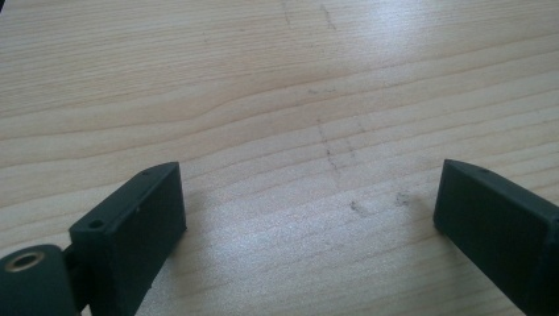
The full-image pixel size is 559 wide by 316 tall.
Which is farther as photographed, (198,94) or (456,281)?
(198,94)

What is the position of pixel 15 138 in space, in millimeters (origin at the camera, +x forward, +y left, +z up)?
(118, 110, 8)

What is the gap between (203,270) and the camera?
0.314 ft

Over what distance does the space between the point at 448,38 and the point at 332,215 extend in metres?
0.11

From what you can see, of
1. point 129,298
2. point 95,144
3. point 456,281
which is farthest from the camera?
point 95,144

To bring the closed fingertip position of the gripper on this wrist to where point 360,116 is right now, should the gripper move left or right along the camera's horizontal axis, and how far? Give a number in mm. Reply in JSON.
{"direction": "right", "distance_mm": 25}

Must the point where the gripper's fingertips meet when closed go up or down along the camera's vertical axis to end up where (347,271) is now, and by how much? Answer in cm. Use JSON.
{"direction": "down", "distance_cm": 3.1}

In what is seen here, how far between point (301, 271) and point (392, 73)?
0.326ft

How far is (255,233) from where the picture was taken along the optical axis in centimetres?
10.1

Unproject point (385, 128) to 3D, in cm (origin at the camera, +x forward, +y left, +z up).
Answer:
(12.1, -4.5, 1.3)

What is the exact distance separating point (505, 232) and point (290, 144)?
0.243 ft

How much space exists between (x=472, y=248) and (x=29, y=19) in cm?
22.2

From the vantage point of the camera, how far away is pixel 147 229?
67 mm

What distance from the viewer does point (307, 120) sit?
0.402 feet

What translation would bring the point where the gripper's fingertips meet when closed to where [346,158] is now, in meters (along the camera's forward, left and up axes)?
(0.001, -0.017, 0.007)

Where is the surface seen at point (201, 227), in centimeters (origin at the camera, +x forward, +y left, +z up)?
(10.2, 2.8, -2.5)

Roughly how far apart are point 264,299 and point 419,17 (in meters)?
0.16

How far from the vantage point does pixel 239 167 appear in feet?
0.37

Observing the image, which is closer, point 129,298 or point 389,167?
point 129,298

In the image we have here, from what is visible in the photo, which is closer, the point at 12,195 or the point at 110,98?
the point at 12,195

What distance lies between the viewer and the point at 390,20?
0.498 ft

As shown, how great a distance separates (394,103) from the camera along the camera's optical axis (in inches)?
5.01

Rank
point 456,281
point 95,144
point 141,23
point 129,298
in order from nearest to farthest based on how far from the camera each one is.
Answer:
1. point 129,298
2. point 456,281
3. point 95,144
4. point 141,23

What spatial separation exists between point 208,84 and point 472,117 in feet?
0.39

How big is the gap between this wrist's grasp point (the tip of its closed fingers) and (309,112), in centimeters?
3.0

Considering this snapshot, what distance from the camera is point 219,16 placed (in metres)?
0.15

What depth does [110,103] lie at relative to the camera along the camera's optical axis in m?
0.13
